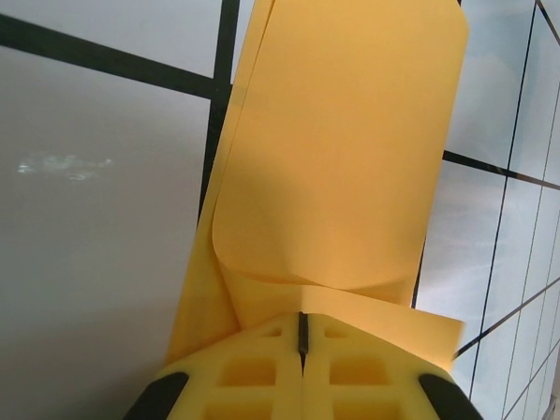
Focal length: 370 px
The side offset from the fingertips to the thin orange-yellow paper sheet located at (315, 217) works out to 0.3 centimeters right.
Projected onto the approach axis, the distance from the fingertips to the thin orange-yellow paper sheet comes to 1.4 centimeters.
To point right at the thin orange-yellow paper sheet, the image-frame shift for the gripper is up.
